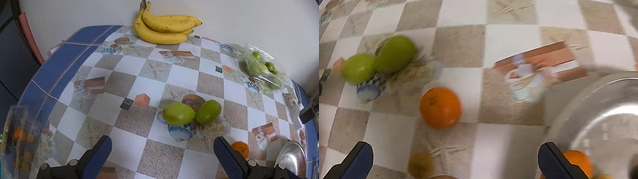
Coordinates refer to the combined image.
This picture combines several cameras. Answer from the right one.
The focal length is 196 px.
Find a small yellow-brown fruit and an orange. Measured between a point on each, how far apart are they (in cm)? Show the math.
Small yellow-brown fruit: pixel (420, 165), depth ≈ 16.9 cm
Orange: pixel (440, 107), depth ≈ 16.9 cm
Difference across the image ≈ 5.8 cm
Depth difference = 16.9 − 16.9 = 0.0 cm
Distance = √(difference across the image² + depth difference²) = √(5.8² + 0.0²) = 5.8 cm
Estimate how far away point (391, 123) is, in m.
0.210
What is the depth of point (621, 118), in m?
0.144
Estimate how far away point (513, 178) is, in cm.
15.6
